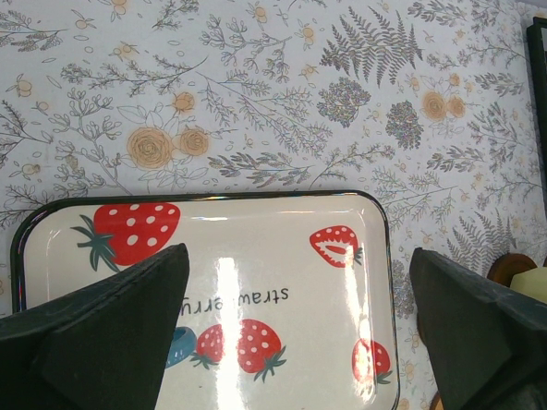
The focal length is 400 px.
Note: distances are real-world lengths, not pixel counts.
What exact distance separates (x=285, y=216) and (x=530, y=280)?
1.125 ft

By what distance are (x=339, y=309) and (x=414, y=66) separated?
32.2cm

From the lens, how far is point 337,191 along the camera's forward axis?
0.42 metres

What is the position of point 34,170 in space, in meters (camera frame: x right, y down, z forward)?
(-0.196, -0.028, 0.342)

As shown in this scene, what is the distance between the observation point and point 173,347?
282mm

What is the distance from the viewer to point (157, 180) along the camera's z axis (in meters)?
0.38

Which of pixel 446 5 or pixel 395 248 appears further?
pixel 446 5

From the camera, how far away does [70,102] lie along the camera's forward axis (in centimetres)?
35.6

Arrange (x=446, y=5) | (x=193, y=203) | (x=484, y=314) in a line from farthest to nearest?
(x=446, y=5), (x=193, y=203), (x=484, y=314)

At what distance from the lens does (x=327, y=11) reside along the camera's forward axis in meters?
0.46

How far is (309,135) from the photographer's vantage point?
17.23 inches

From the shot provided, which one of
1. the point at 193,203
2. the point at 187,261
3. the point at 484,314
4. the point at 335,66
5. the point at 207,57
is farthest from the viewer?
the point at 335,66

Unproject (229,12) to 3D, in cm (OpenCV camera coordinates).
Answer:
(-4.4, -19.9, 41.5)

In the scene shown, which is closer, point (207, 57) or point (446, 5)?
point (207, 57)

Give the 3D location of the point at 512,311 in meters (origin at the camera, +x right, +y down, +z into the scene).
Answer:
(0.052, 0.023, 0.082)

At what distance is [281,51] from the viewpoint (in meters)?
0.43

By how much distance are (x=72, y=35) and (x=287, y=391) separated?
39.0 centimetres

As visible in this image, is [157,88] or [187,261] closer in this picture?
[187,261]

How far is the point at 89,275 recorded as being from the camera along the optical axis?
0.35m

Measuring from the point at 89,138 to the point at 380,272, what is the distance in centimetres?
32.5

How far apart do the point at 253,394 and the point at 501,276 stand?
0.36 meters

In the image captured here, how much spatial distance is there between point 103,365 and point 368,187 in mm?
404

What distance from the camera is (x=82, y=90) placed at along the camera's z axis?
0.36 metres
